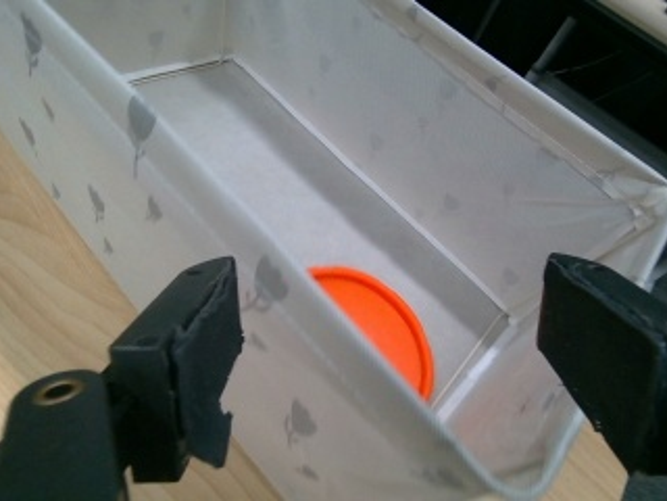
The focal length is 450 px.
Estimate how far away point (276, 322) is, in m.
0.185
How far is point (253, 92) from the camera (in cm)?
52.6
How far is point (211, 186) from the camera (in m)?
0.184
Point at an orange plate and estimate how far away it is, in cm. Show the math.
Location: (372, 303)
Opposite edges: (338, 268), (432, 371)
Size in the image = sqrt((432 - 338)^2 + (371 - 268)^2) = 139 px
Real size ≈ 10.8 cm
Distance from the camera = focal length * real size / size in the image = 450 * 10.8 / 139 = 35.0 cm
